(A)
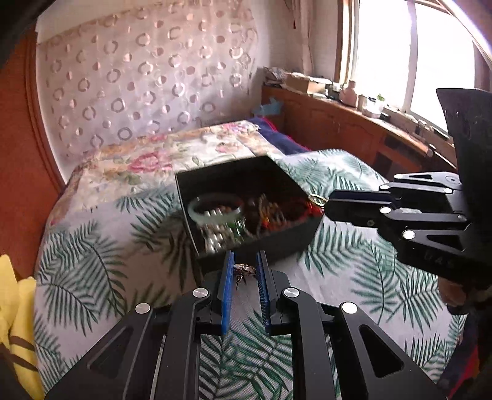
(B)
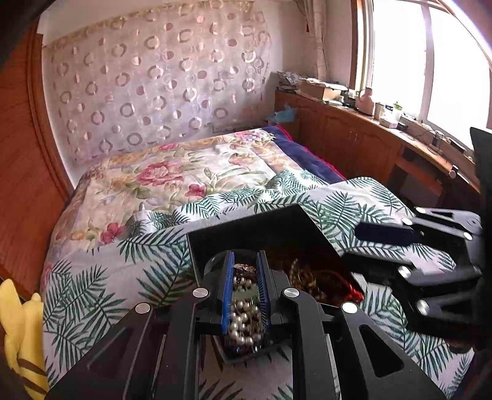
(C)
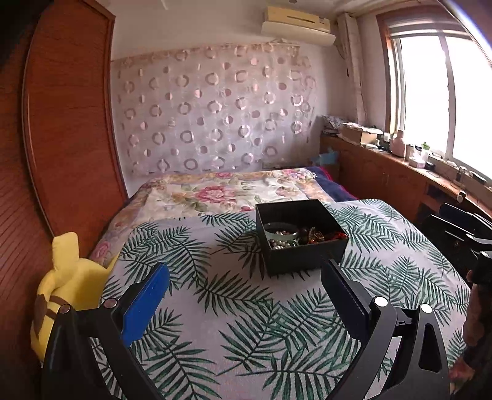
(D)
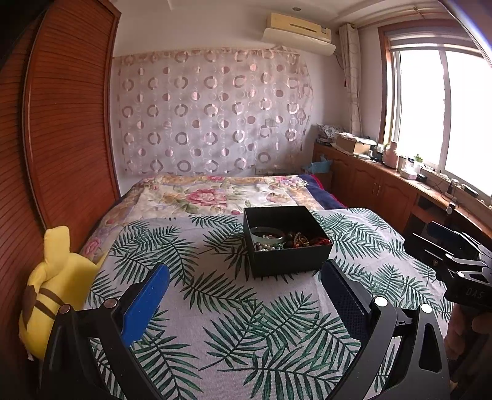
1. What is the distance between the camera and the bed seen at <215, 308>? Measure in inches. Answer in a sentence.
It's roughly 9 inches from the lens.
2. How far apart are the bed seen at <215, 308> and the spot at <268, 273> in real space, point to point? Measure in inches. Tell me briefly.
Around 4 inches, point to point.
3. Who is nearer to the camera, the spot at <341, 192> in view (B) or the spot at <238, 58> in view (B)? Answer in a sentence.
The closer one is the spot at <341, 192> in view (B).
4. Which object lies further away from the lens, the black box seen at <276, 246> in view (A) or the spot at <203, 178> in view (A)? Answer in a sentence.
The spot at <203, 178> in view (A) is further away.
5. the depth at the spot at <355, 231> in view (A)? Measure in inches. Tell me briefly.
Looks like 9 inches.
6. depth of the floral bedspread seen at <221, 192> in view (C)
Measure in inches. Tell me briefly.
48 inches, roughly.
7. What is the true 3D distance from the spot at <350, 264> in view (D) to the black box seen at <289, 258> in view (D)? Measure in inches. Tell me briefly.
Best guess: 5 inches.
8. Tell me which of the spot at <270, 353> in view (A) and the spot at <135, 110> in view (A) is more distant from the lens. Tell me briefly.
The spot at <135, 110> in view (A).
